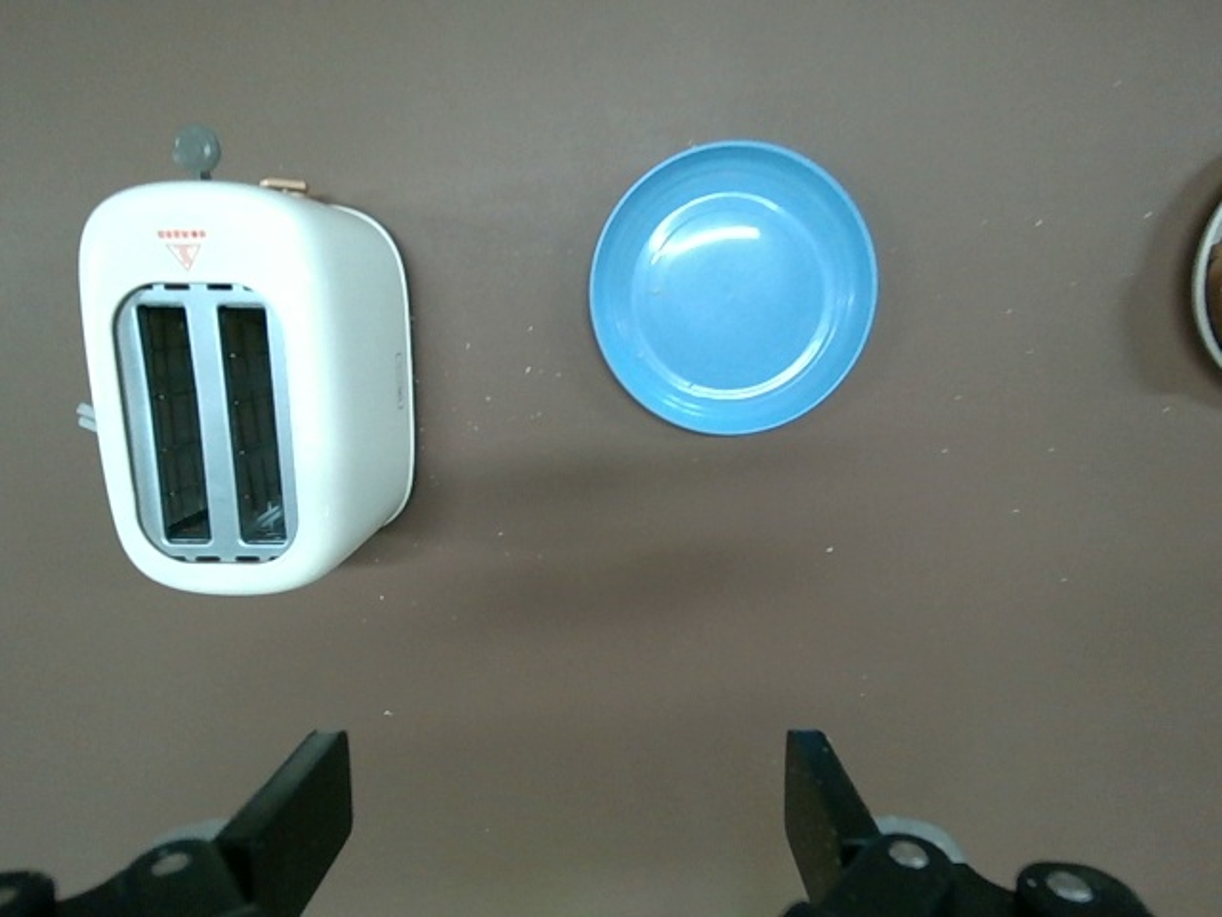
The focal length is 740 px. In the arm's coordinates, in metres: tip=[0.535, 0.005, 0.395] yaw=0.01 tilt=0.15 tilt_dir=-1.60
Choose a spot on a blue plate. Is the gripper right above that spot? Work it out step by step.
Blue plate: pixel (736, 272)
Going straight down, the gripper lands at: (605, 420)
Offset right in the picture ≈ 0.095 m
Offset up in the picture ≈ 0.106 m
Picture right, in the arm's axes = (cos(yaw), sin(yaw)) = (cos(0.01), sin(0.01)) = (1.000, 0.010)
Picture up, in the arm's axes = (-sin(yaw), cos(yaw)) = (-0.010, 1.000)
Move = offset right × picture right + offset up × picture up = 0.095 × (1.000, 0.010) + 0.106 × (-0.010, 1.000) = (0.094, 0.107) m
Goal = tip + move = (0.535, 0.005) + (0.094, 0.107) = (0.629, 0.112) m
Length of the move = √(0.094² + 0.107²) = 0.142 m
Lined up (within 0.02 m)? 0.142 ≥ 0.02, so no
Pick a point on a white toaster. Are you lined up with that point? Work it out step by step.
White toaster: pixel (243, 306)
Going straight down, the gripper lands at: (605, 420)
Offset right in the picture ≈ -0.184 m
Offset up in the picture ≈ 0.093 m
Picture right, in the arm's axes = (cos(yaw), sin(yaw)) = (cos(0.01), sin(0.01)) = (1.000, 0.010)
Picture up, in the arm's axes = (-sin(yaw), cos(yaw)) = (-0.010, 1.000)
Move = offset right × picture right + offset up × picture up = -0.184 × (1.000, 0.010) + 0.093 × (-0.010, 1.000) = (-0.185, 0.091) m
Goal = tip + move = (0.535, 0.005) + (-0.185, 0.091) = (0.350, 0.096) m
Length of the move = √((-0.185)² + 0.091²) = 0.206 m
Lined up (within 0.02 m)? 0.206 ≥ 0.02, so no
